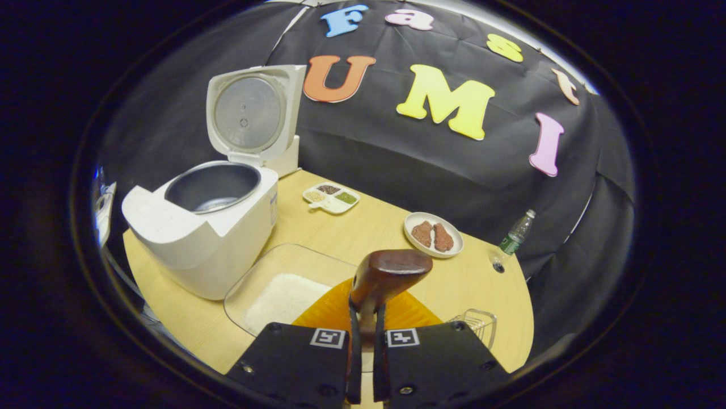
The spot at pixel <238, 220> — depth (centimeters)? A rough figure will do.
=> 20 centimeters
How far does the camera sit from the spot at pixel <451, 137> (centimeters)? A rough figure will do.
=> 60 centimeters
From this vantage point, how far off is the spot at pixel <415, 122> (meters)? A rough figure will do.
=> 0.63 meters
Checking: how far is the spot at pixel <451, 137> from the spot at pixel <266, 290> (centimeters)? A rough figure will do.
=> 77 centimeters
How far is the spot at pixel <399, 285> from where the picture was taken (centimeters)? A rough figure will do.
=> 7 centimeters
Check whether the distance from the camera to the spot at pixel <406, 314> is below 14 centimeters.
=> Yes
